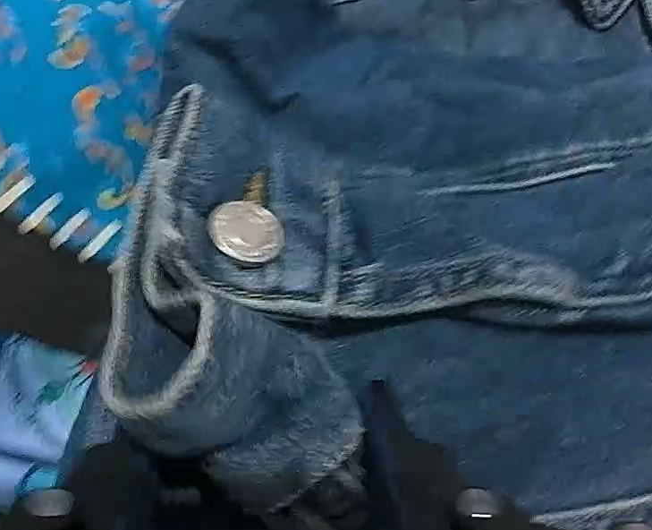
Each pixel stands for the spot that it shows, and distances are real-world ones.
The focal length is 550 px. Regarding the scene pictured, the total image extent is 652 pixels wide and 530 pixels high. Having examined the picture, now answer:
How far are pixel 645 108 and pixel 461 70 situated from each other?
0.078 metres

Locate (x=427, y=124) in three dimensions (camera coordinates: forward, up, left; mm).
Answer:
(183, 48, -35)

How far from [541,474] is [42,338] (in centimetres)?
13.2

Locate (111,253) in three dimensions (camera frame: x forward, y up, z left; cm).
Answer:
(15.1, 0.3, 6.2)

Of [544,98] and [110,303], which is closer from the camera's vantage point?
[110,303]

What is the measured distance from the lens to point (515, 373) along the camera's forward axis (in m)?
0.137

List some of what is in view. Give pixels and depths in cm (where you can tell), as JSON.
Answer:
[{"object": "metal button", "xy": [247, 229]}, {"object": "blue denim jacket", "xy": [571, 239], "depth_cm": 15.7}]

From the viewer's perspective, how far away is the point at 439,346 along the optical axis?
0.463 ft

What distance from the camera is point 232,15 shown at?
0.548ft

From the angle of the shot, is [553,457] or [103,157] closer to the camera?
[553,457]

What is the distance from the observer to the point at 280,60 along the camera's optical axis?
0.595 feet

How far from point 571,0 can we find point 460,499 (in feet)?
0.794

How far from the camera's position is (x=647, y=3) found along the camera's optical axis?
22.0 centimetres

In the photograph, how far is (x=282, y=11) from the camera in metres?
0.178

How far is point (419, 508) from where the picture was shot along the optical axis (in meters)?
0.081

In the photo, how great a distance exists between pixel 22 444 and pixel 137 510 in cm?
5.7

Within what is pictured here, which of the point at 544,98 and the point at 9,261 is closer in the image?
the point at 9,261

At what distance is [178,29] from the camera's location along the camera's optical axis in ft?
0.532
